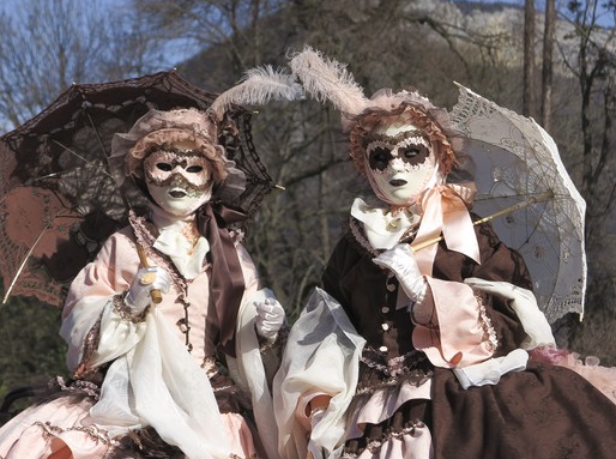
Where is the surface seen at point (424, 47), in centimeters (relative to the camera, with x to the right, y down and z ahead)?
(129, -201, 1054)

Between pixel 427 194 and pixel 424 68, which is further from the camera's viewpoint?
pixel 424 68

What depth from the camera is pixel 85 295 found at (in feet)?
11.6

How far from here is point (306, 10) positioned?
10289 millimetres

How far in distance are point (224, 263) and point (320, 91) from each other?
0.73 metres

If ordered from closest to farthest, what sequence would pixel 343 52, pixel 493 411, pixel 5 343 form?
pixel 493 411 → pixel 343 52 → pixel 5 343

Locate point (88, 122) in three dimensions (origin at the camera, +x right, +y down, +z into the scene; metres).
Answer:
(-0.88, -0.43, 3.83)

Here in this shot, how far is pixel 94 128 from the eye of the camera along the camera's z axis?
3.84 metres

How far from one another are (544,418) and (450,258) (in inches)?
26.8

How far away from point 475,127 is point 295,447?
1.32 m

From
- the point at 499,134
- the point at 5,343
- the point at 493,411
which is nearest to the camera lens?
the point at 493,411

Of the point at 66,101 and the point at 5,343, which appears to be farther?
the point at 5,343

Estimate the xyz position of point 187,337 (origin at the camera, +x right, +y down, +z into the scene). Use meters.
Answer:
(-0.44, 0.40, 3.53)

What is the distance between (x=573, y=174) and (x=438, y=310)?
6.93 metres

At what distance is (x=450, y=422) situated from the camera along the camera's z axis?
2959 mm

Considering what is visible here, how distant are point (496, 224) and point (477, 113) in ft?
1.48

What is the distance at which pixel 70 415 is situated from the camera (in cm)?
335

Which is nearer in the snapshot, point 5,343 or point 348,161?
point 348,161

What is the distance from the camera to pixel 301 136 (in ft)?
36.7

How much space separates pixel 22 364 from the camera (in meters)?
11.8

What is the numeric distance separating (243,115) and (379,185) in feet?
2.31

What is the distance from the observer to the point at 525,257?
3.51 m

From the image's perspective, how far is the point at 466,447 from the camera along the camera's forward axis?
286 cm
